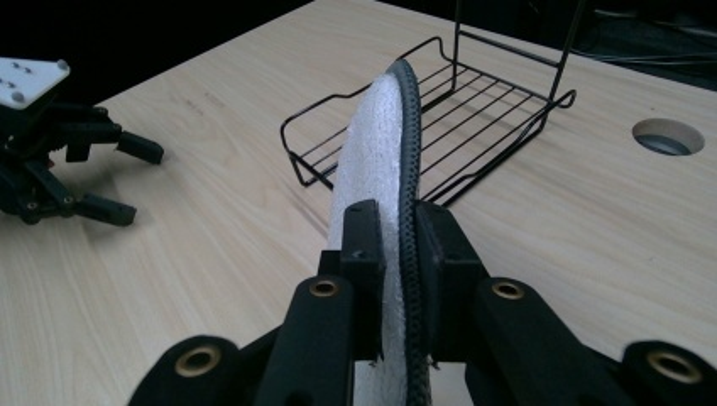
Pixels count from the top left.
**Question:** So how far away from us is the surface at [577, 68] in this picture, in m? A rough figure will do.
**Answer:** I'd say 0.39 m.

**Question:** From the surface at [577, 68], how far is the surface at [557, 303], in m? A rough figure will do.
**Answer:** My estimate is 0.29 m.

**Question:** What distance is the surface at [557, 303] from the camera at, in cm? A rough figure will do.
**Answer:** Roughly 23 cm from the viewpoint.

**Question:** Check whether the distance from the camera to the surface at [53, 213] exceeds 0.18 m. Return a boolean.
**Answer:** True

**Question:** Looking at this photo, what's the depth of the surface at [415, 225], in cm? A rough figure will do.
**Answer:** 9 cm from the camera.

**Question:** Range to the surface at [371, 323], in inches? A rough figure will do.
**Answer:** 3 in from the camera.

